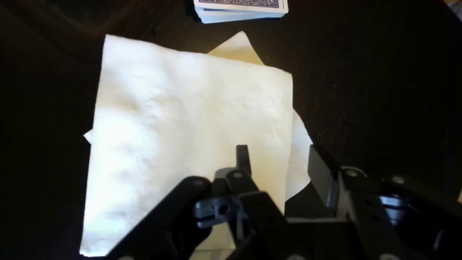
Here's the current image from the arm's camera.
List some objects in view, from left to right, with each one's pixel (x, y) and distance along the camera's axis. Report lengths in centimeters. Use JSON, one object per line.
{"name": "white paper napkin", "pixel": [163, 116], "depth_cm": 20.0}
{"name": "white paper napkin", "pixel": [239, 47], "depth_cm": 24.9}

